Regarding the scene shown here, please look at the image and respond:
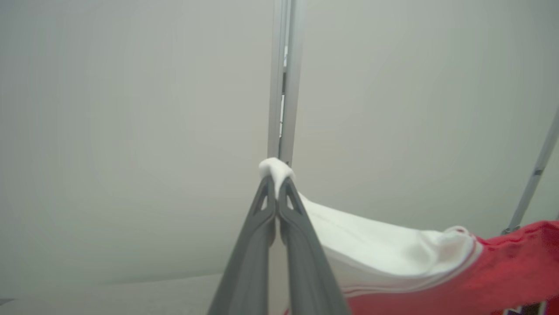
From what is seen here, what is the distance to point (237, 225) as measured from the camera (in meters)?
0.645

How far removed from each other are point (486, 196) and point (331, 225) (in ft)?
3.507

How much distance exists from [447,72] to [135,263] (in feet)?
3.546

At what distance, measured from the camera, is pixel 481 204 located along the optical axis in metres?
0.824

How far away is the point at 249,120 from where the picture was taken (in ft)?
1.816

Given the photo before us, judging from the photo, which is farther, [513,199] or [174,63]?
[513,199]

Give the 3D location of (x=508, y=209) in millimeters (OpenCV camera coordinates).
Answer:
(972, 176, 865)

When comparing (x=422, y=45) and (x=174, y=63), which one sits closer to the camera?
(x=174, y=63)

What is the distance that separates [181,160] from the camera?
0.551 m

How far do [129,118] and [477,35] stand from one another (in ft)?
3.221

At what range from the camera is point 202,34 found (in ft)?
1.546

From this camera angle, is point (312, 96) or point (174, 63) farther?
point (312, 96)

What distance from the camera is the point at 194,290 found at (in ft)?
1.152

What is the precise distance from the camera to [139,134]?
511 millimetres

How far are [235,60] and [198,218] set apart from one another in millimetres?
433

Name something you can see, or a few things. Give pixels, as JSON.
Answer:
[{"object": "white sleeve", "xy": [275, 168]}]

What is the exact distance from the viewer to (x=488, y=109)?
0.686 m

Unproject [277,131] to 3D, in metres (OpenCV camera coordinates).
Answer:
(-0.005, -0.100, 0.586)
